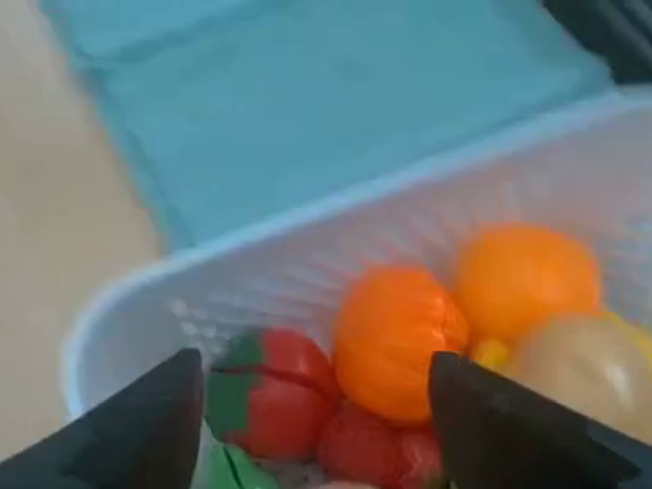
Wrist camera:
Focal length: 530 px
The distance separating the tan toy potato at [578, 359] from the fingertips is 8 centimeters.
